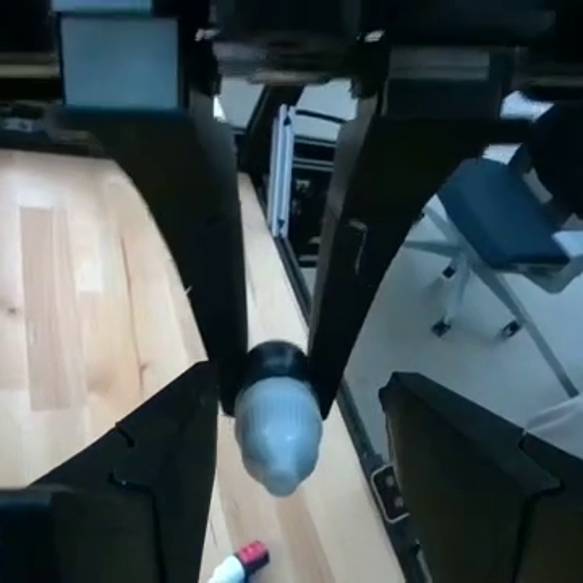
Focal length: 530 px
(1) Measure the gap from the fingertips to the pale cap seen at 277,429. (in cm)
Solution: 1.5cm away.
